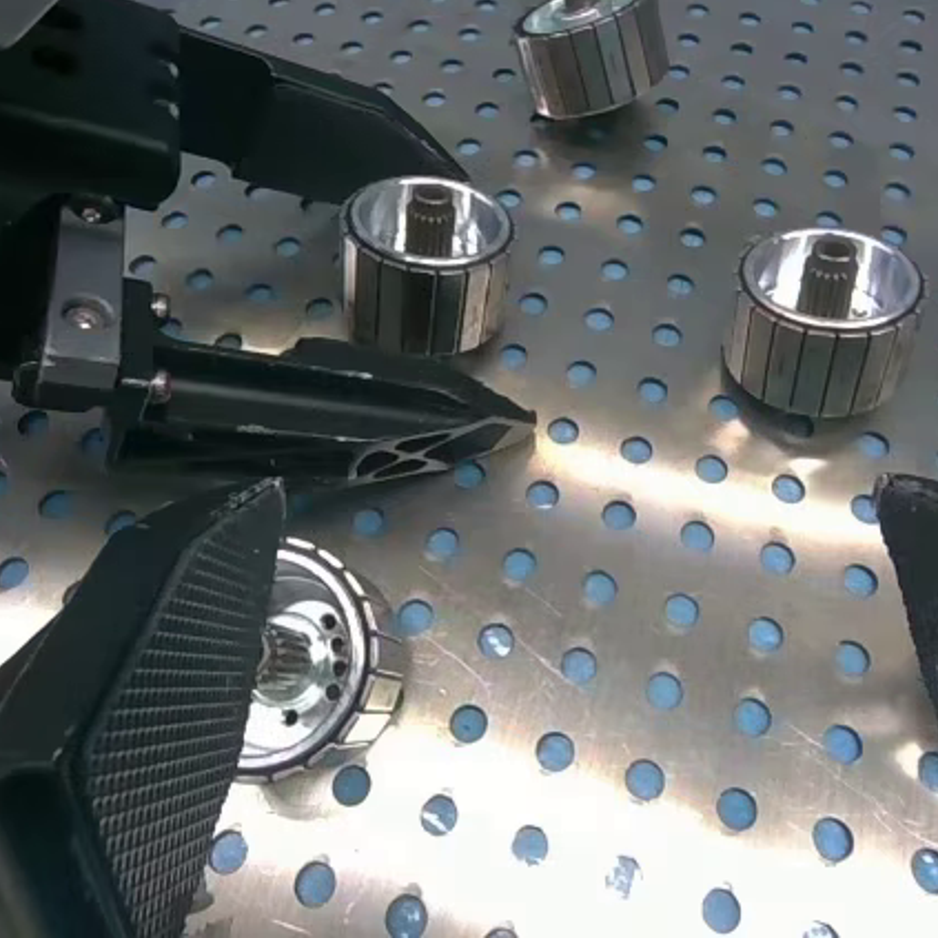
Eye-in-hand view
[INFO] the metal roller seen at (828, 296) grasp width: 3.5 cm
